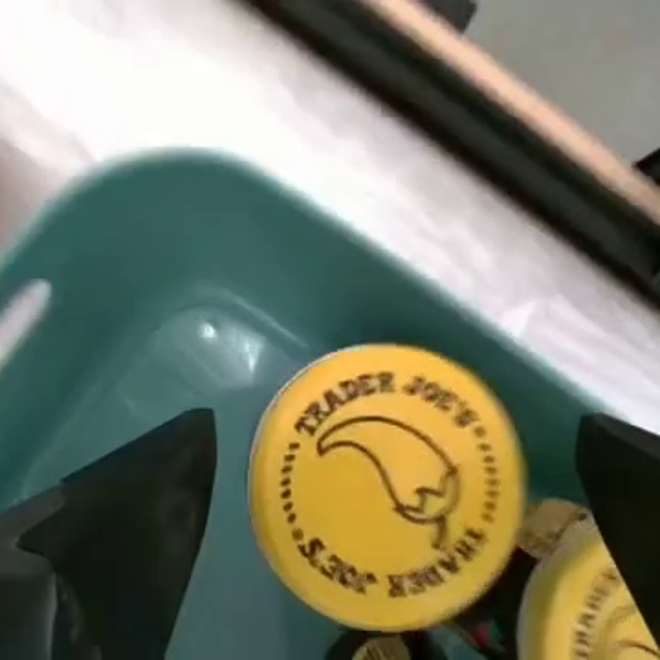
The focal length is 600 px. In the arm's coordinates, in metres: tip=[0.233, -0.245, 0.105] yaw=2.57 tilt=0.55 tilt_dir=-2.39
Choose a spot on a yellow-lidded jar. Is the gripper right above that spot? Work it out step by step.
Yellow-lidded jar: pixel (387, 461)
Spot straight below the gripper: (400, 434)
Offset right in the picture ≈ -0.004 m
Offset up in the picture ≈ -0.005 m
Picture right, in the arm's axes = (cos(yaw), sin(yaw)) = (cos(2.57), sin(2.57)) = (-0.841, 0.541)
Picture up, in the arm's axes = (-sin(yaw), cos(yaw)) = (-0.541, -0.841)
Move = offset right · picture right + offset up · picture up = -0.004 · (-0.841, 0.541) + (-0.005) · (-0.541, -0.841) = (0.006, 0.002) m
New position = tip + move = (0.233, -0.245) + (0.006, 0.002) = (0.239, -0.243) m
Length of the move = √(0.006² + 0.002²) = 0.006 m
Lined up (within 0.02 m)? 0.006 < 0.02, so yes
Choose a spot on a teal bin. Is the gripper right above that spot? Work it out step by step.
Teal bin: pixel (187, 281)
Spot straight below the gripper: (400, 434)
Offset right in the picture ≈ -0.049 m
Offset up in the picture ≈ 0.049 m
Picture right, in the arm's axes = (cos(yaw), sin(yaw)) = (cos(2.57), sin(2.57)) = (-0.841, 0.541)
Picture up, in the arm's axes = (-sin(yaw), cos(yaw)) = (-0.541, -0.841)
Move = offset right · picture right + offset up · picture up = -0.049 · (-0.841, 0.541) + 0.049 · (-0.541, -0.841) = (0.015, -0.068) m
New position = tip + move = (0.233, -0.245) + (0.015, -0.068) = (0.248, -0.313) m
Length of the move = √(0.015² + (-0.068)²) = 0.070 m
Lined up (within 0.02 m)? 0.070 ≥ 0.02, so no
